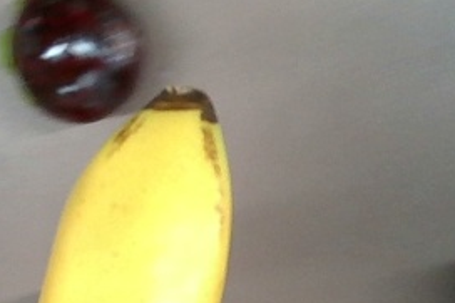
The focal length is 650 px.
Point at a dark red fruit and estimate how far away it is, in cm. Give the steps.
Position in the image: (76, 42)
Opposite edges: (12, 50), (141, 50)
Apparent size = 141 - 12 = 129 px
True size ≈ 5.4 cm
Depth = focal length × true size / apparent size = 650 × 5.4 / 129 = 27.2 cm
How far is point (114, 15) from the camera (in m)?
0.265
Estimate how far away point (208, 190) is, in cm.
12.7
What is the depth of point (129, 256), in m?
0.123
